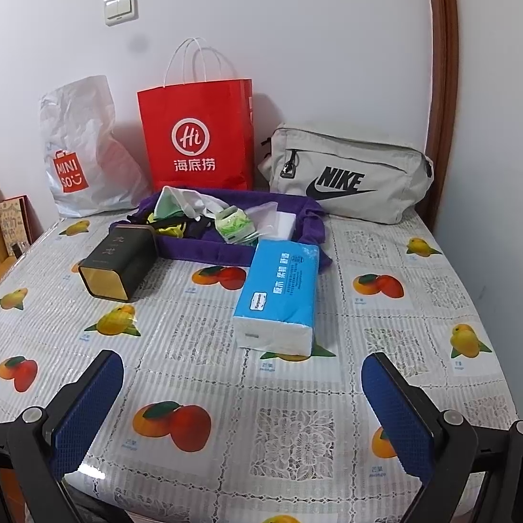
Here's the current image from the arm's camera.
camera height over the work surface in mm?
Around 285 millimeters.
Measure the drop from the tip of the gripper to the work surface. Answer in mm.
Around 177 millimeters.
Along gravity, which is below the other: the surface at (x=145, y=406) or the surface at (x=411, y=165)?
The surface at (x=145, y=406).
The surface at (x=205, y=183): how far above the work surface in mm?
Around 51 millimeters.
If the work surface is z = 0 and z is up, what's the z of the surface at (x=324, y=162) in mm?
Around 111 millimeters.
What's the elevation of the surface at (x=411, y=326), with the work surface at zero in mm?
Around 0 millimeters.
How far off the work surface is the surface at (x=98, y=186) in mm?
Around 89 millimeters.
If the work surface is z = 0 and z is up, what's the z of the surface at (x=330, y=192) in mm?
Around 55 millimeters.
